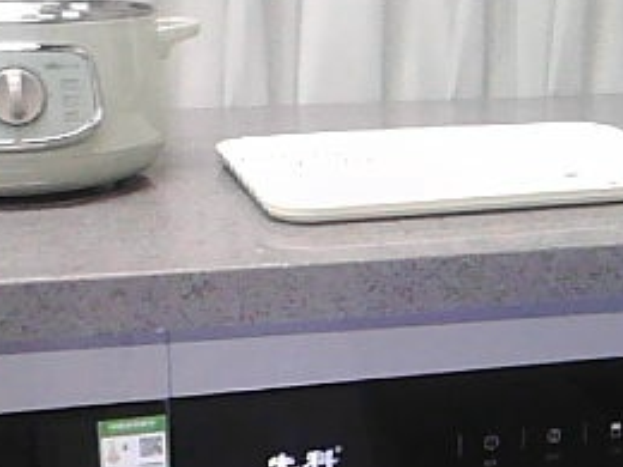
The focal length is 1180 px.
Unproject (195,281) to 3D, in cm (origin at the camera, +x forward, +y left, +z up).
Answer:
(73.0, 7.1, -3.0)

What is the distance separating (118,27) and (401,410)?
35.3cm

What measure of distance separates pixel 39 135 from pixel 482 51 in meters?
0.687

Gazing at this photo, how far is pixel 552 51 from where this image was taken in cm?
141.3

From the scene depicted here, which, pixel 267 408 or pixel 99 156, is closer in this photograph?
pixel 267 408

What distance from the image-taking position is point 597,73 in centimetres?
144.7

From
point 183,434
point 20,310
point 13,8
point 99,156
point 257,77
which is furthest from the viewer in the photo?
point 257,77

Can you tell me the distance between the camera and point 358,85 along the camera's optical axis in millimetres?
1375

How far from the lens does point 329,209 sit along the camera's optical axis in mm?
832

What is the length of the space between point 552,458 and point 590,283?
0.442 feet

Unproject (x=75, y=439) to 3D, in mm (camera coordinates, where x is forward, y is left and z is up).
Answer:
(751, 150, -132)

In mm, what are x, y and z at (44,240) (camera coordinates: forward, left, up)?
(795, 178, -5)

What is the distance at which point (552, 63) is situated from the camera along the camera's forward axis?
1.416 m

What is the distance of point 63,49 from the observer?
2.803ft

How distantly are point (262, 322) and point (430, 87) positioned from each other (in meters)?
0.718

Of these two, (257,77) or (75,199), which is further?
(257,77)

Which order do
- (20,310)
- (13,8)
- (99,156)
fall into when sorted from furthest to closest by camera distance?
(13,8) → (99,156) → (20,310)

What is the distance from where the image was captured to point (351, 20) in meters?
1.351

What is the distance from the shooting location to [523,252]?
2.529 ft

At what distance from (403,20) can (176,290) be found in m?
0.736

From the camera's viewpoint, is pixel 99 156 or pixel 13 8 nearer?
pixel 99 156

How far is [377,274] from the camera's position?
75.3 cm

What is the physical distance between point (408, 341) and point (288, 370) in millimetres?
82
